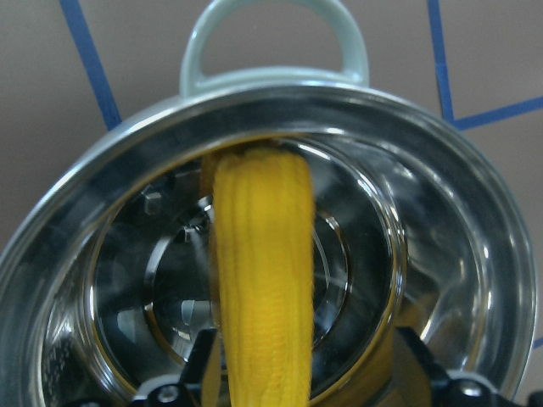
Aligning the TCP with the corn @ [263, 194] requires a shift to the left.
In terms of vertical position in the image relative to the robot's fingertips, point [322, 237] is further up.
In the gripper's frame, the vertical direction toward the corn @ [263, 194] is up.
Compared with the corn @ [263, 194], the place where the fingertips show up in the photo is lower.
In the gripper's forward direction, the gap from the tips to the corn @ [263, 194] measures 26 mm.
